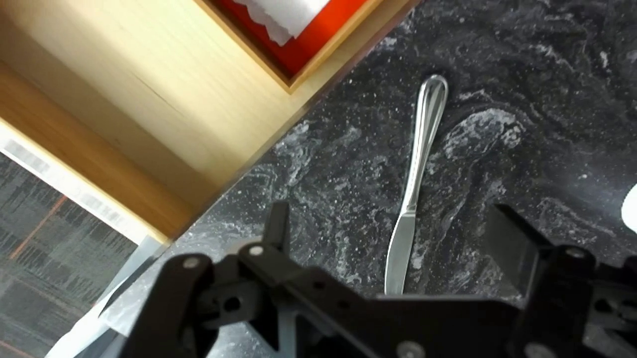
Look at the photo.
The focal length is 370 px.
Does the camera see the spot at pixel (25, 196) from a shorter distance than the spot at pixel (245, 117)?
No.
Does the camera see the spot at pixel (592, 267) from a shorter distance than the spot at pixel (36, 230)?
Yes.
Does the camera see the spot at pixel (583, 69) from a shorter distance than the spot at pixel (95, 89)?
Yes.
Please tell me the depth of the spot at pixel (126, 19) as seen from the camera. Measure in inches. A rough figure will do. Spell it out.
Fifteen inches.
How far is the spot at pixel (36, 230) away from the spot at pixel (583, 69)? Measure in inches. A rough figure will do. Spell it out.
Sixty-one inches.
